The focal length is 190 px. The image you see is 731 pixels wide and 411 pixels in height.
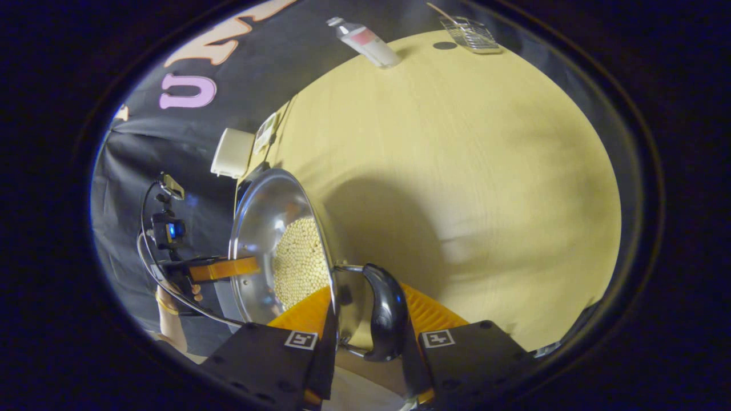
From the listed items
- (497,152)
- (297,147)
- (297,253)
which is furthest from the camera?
(297,147)

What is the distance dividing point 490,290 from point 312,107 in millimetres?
436

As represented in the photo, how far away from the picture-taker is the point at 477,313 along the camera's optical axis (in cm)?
12.2

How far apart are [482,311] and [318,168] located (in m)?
0.294

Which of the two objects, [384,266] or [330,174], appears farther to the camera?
[330,174]

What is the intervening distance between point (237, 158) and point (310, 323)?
673 mm

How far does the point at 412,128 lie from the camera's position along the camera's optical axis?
183 millimetres

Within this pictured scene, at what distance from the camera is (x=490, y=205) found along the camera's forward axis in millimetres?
133

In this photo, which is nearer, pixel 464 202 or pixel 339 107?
pixel 464 202

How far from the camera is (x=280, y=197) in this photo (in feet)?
0.763

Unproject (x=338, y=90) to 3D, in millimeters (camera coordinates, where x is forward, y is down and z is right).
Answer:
(272, -255, -52)

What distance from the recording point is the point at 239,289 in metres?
0.230

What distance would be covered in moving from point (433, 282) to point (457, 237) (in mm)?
54

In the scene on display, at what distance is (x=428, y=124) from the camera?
17.2 cm

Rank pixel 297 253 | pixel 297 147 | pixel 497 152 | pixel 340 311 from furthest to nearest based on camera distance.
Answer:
pixel 297 147, pixel 297 253, pixel 497 152, pixel 340 311

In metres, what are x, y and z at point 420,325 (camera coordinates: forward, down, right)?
(0.075, 0.069, 0.028)

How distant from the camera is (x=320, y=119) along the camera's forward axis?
0.287 metres

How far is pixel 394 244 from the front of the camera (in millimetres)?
182

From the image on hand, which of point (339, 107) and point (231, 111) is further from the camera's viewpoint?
point (231, 111)

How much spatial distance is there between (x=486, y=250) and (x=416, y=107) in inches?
7.52

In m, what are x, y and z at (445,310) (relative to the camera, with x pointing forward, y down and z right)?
(0.085, 0.067, 0.046)

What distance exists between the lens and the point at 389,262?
0.182 m

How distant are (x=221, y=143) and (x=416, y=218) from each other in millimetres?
695
